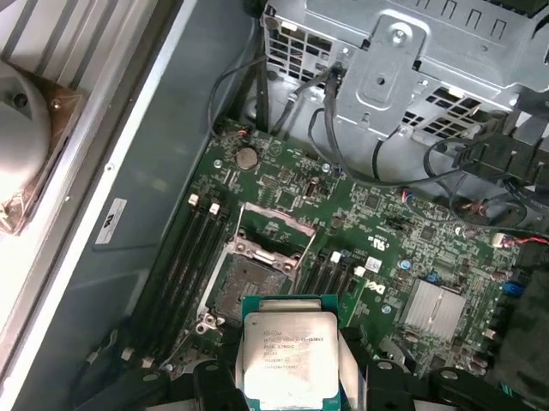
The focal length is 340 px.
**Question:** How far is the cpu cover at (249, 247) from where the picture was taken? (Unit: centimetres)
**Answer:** roughly 30.8 cm

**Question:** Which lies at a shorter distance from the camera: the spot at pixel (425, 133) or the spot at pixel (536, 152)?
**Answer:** the spot at pixel (536, 152)

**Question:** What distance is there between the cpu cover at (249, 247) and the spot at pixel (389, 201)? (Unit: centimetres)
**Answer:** roughly 13.6 cm

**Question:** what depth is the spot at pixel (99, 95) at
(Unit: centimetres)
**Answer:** roughly 35.0 cm

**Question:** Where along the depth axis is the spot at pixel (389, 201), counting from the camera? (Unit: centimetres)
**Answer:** roughly 31.5 cm

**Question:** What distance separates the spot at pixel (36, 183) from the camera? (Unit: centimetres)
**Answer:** roughly 33.7 cm

